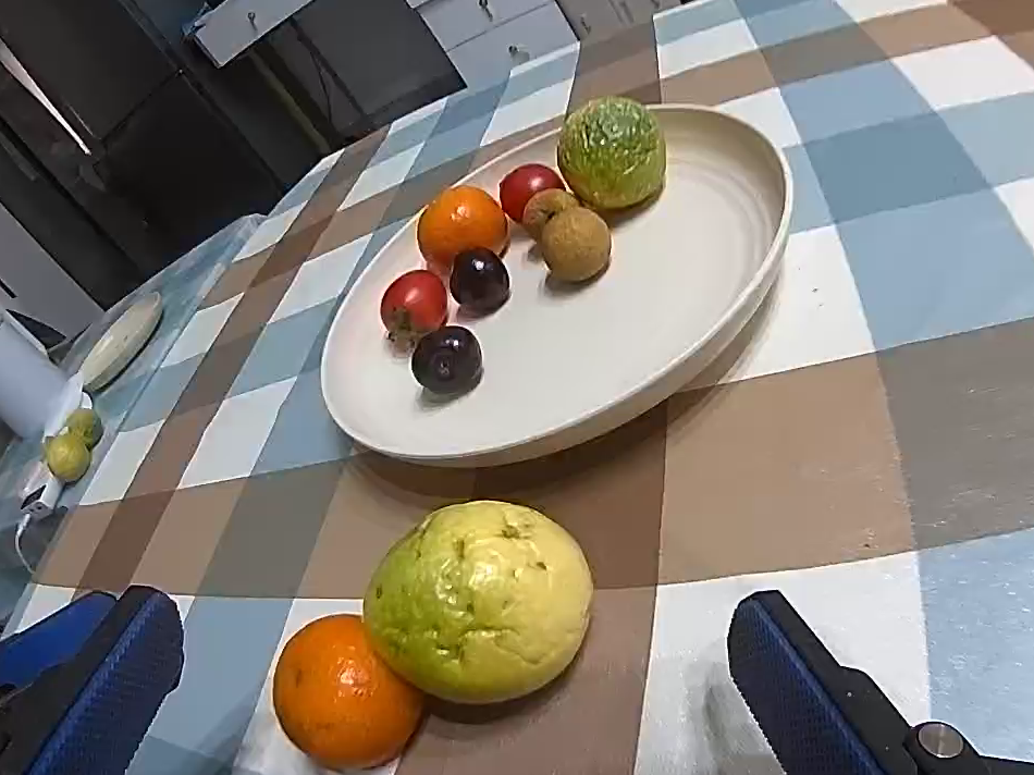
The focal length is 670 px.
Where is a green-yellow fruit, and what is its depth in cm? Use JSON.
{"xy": [480, 601], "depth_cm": 13.5}
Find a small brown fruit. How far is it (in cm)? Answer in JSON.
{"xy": [577, 237], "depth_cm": 23.9}
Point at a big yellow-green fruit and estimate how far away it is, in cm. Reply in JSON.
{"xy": [63, 453], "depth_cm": 68.9}
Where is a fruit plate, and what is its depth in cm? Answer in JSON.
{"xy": [577, 360], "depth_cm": 22.8}
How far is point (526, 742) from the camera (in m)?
0.15
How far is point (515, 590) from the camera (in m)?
0.14
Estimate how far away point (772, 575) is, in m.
0.14
